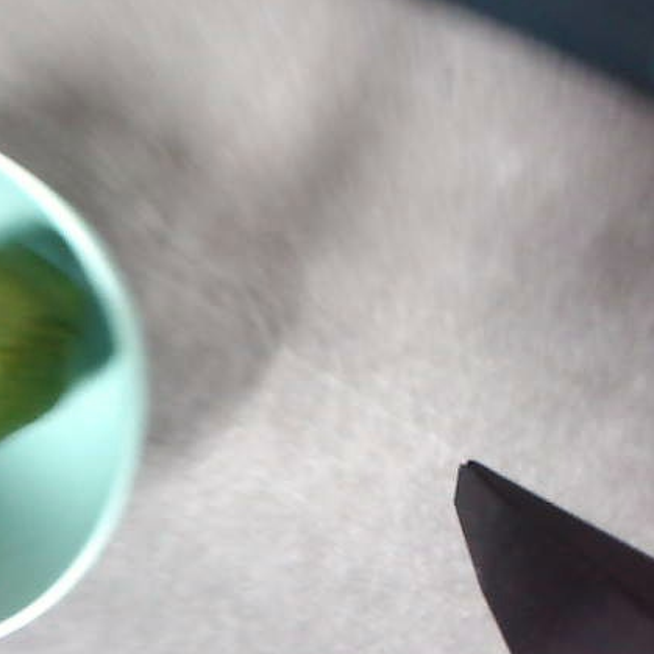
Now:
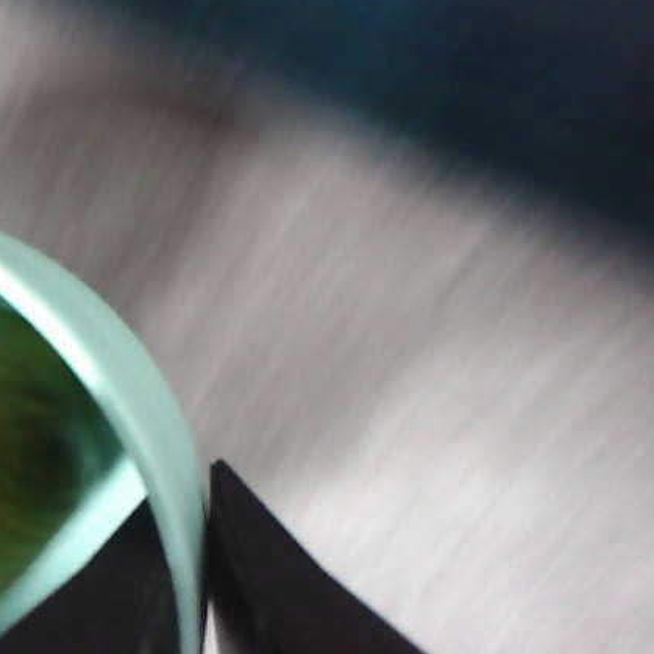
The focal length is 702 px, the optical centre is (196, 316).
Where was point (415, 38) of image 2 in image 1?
out of view
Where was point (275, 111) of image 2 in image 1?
out of view
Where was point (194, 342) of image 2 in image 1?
[229, 125]
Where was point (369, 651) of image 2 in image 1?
on the gripper
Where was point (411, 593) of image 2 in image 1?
[390, 358]
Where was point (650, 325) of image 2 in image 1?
[602, 121]
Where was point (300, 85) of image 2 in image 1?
out of view
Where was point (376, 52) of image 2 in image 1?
out of view
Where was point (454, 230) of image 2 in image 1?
[454, 34]
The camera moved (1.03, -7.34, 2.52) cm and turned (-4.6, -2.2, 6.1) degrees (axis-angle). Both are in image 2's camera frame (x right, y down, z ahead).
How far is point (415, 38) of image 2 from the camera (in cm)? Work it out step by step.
In image 1: out of view, so can't triangulate
Estimated depth: about 13.2 cm
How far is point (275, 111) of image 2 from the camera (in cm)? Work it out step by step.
In image 1: out of view, so can't triangulate
Estimated depth: about 14.3 cm
